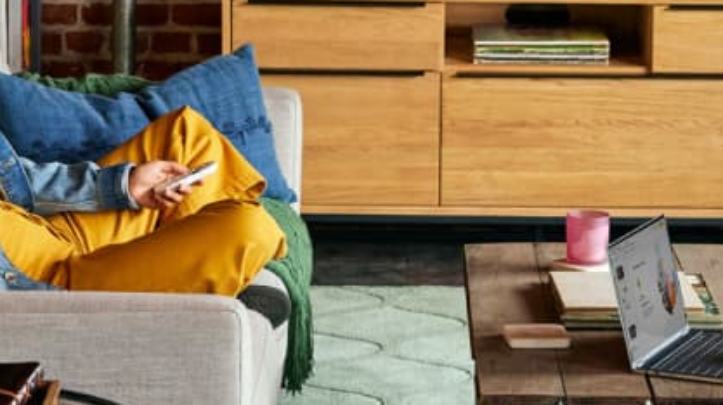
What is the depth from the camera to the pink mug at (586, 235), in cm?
353.9
